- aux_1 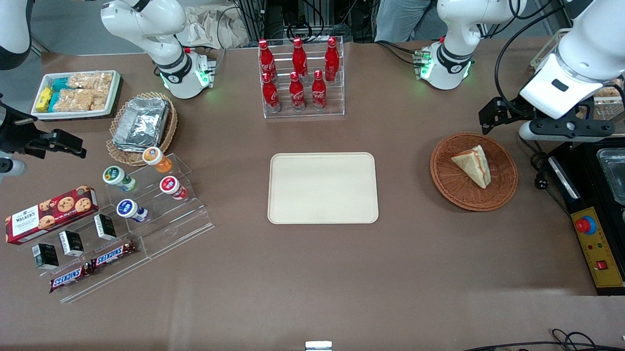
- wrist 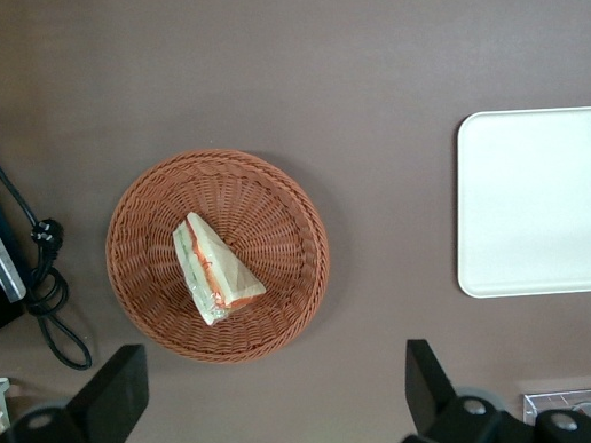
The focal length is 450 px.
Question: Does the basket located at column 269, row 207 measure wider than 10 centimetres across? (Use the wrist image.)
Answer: Yes

